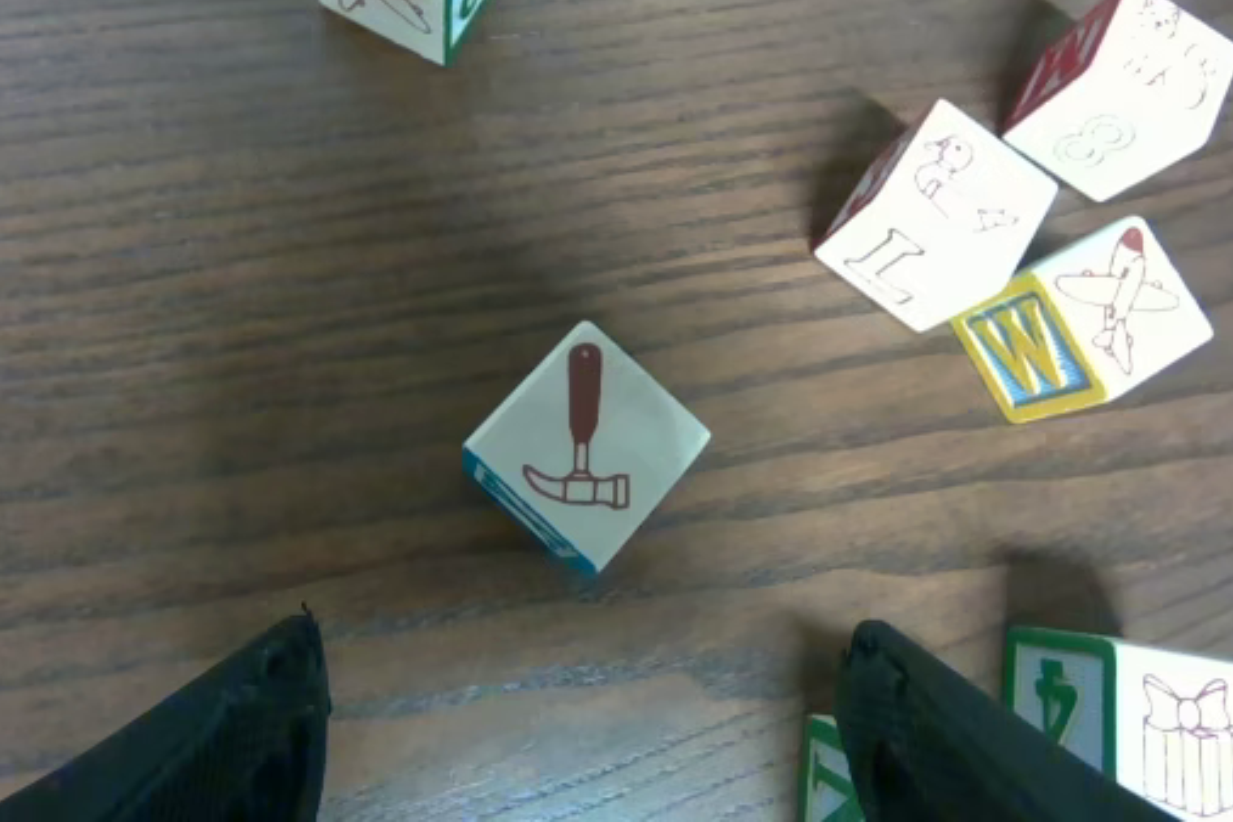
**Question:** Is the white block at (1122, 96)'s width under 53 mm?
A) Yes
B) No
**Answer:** A)

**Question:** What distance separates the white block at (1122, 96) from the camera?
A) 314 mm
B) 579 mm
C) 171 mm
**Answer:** C)

